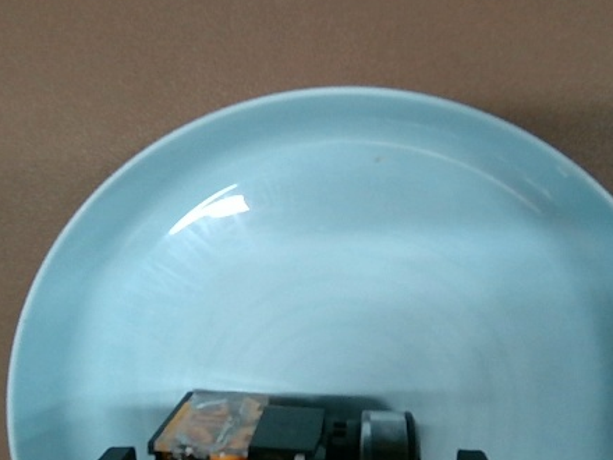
How far is the pale blue plate @ (438, 255) from me, looking through this camera? Tell me briefly.
=> 5.6 inches.
Checking: how far is the spot at (566, 413) from my camera right now? Answer in a sentence.
=> The camera is 5.6 inches from the spot at (566, 413).
Tell me the distance from the viewpoint to the spot at (201, 78). Tell me briefly.
=> Depth: 6.0 inches.
For this image, is the spot at (397, 16) less than 2 inches away from the camera? (yes/no)
=> No.
